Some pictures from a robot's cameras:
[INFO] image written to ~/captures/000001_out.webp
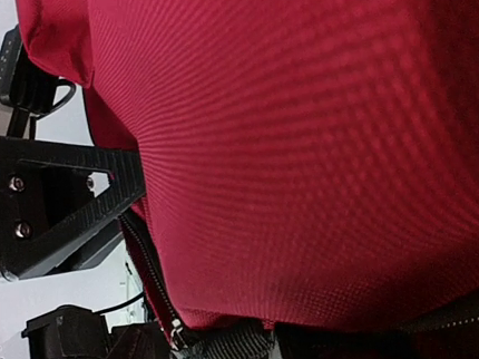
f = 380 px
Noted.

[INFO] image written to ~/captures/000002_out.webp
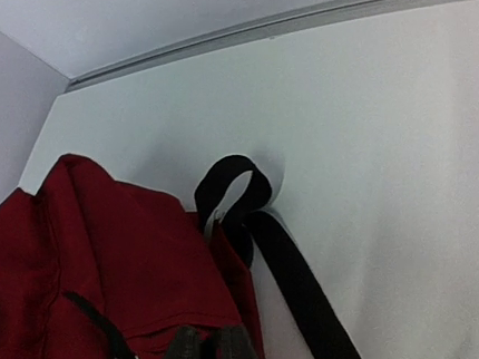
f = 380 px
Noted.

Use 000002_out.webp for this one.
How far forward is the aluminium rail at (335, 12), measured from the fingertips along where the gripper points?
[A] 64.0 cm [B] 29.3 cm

[B]

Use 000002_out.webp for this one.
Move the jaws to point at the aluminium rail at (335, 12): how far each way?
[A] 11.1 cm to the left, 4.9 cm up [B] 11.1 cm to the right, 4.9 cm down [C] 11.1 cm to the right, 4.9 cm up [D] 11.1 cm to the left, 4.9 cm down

[C]

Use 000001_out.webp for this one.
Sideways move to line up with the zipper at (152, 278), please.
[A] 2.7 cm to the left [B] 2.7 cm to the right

[A]

